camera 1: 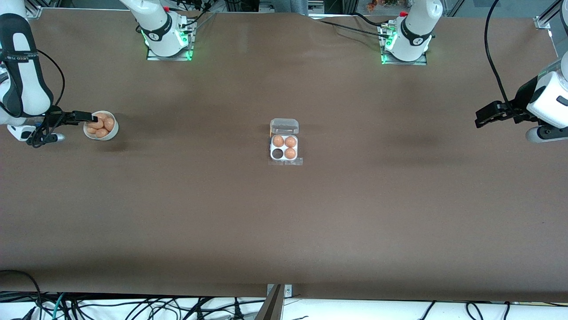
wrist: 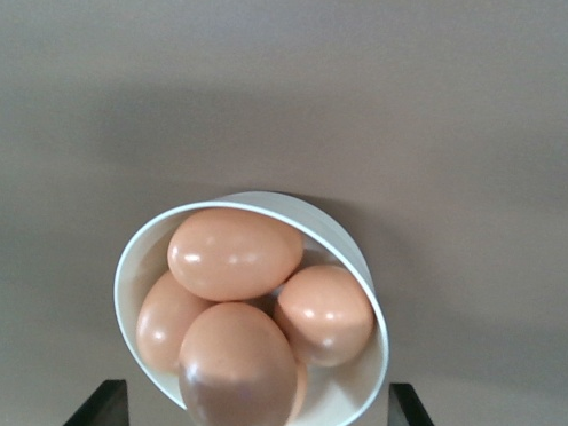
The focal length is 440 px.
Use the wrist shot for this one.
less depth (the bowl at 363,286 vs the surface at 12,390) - the bowl at 363,286
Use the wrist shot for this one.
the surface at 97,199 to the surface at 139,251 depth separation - 5 centimetres
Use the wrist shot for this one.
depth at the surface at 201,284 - 18 centimetres
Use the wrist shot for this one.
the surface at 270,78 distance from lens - 19 centimetres
